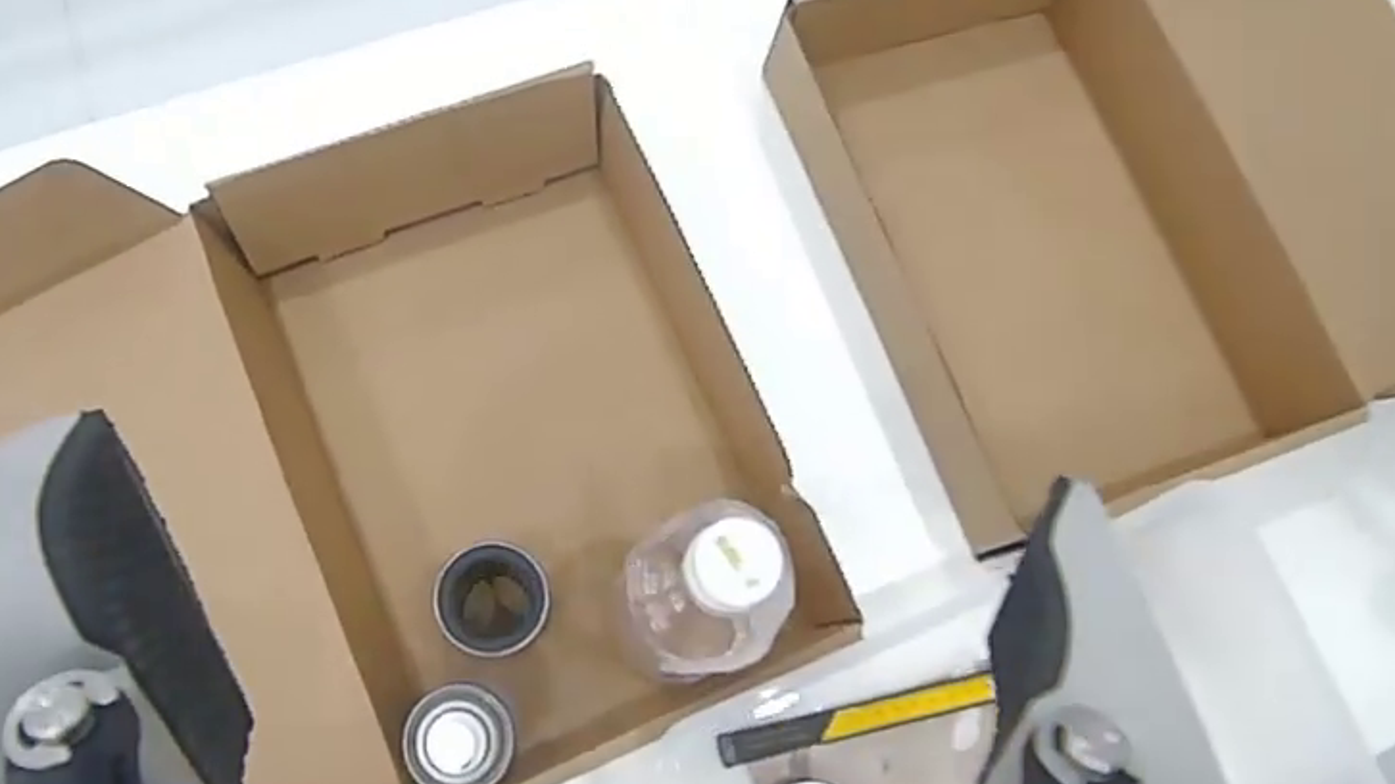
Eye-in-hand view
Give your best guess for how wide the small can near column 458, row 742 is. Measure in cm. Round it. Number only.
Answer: 4
